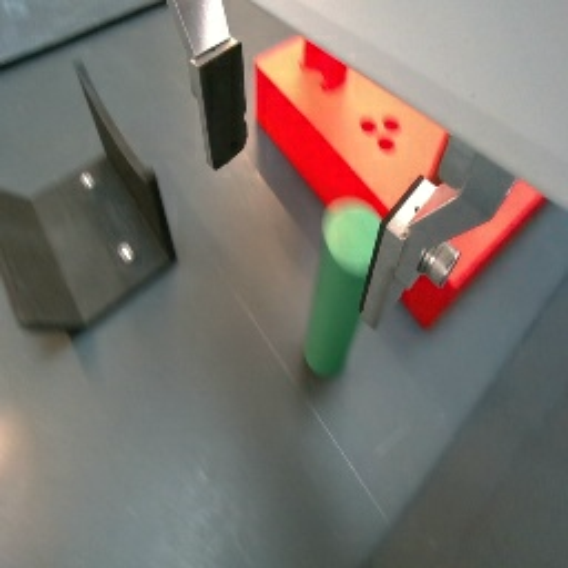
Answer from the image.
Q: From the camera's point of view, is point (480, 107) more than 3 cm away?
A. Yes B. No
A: A.
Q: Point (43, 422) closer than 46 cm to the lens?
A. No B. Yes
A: B.
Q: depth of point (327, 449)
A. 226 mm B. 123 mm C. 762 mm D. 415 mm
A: A.
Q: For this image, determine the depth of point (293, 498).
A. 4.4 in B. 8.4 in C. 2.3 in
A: B.
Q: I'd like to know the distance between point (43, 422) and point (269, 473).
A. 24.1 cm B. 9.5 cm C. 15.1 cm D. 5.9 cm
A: C.
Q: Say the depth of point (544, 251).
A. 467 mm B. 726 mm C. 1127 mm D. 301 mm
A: D.
